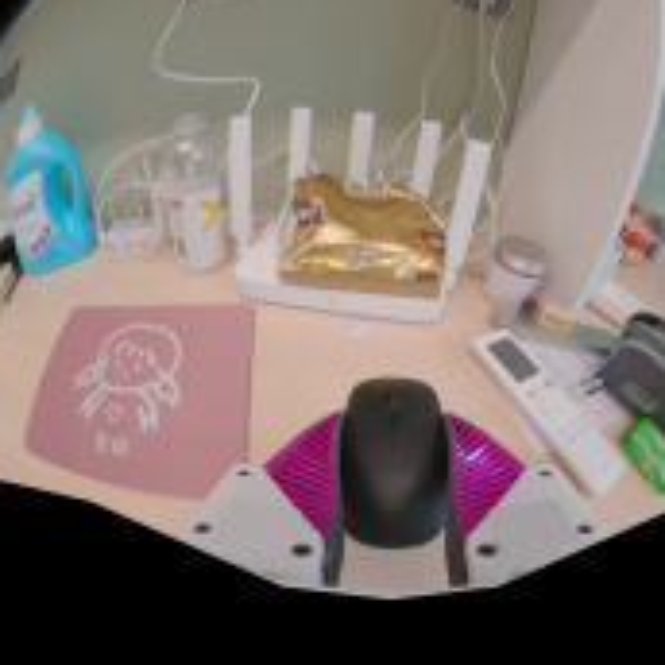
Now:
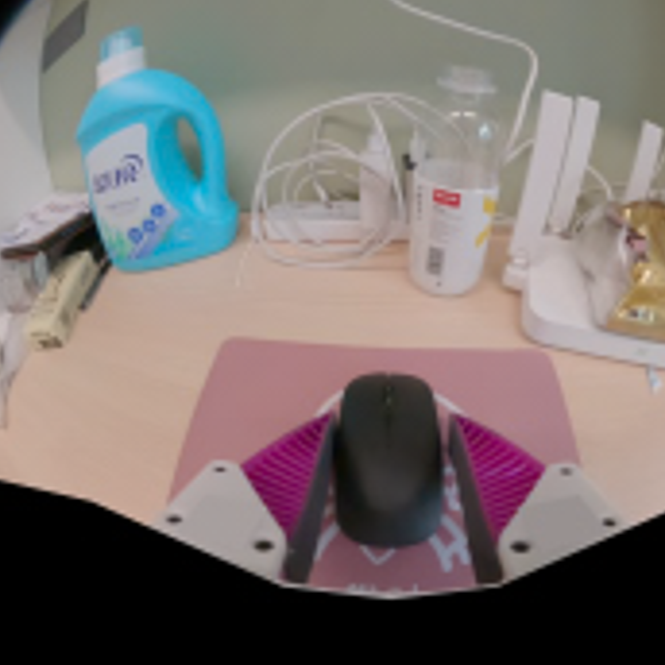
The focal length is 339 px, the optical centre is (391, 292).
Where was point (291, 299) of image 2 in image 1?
[111, 283]
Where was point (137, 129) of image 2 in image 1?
[35, 175]
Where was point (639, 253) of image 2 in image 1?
[306, 218]
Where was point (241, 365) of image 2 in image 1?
[78, 322]
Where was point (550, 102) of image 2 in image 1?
[236, 124]
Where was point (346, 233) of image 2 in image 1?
[151, 238]
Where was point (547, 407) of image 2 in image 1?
[236, 341]
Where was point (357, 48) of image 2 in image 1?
[160, 102]
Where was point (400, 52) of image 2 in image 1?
[185, 101]
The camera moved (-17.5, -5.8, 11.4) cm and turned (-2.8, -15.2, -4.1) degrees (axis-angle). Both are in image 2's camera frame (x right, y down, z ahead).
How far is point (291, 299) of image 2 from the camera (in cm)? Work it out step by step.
Same point in image 1: (111, 283)
Lens distortion: too large to triangulate
Depth ≈ 29.0 cm
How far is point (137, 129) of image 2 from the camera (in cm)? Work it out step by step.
Same point in image 1: (35, 175)
Lens distortion: too large to triangulate
Depth ≈ 21.8 cm
